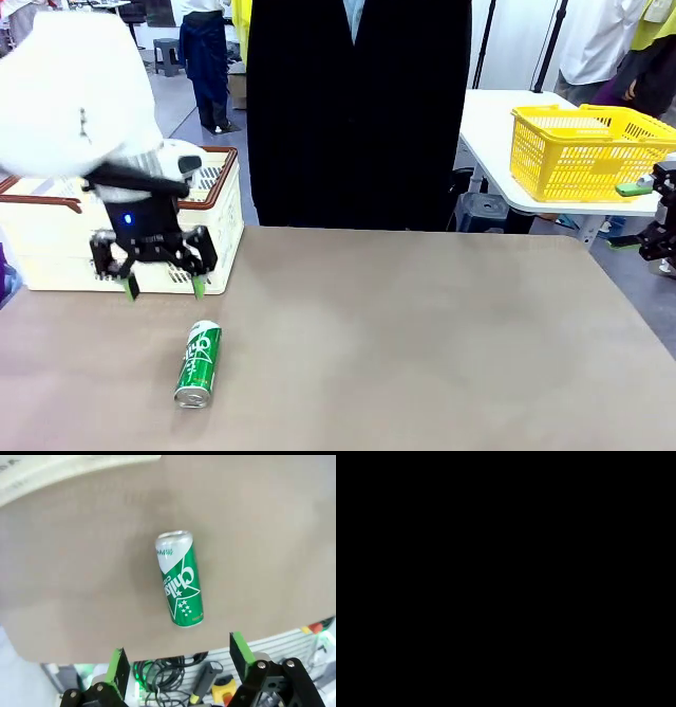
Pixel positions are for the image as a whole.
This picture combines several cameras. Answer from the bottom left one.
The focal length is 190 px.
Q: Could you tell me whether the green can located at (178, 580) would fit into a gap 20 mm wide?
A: no
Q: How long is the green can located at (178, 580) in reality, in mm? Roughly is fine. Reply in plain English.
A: Maybe 134 mm.
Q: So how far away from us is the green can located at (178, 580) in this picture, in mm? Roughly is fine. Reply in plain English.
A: That's 242 mm.
